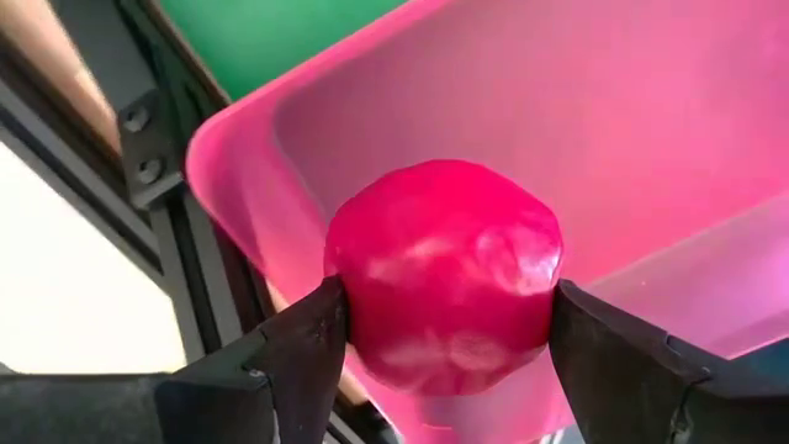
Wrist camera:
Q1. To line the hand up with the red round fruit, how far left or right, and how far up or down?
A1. Right 0.000 meters, up 0.013 meters.

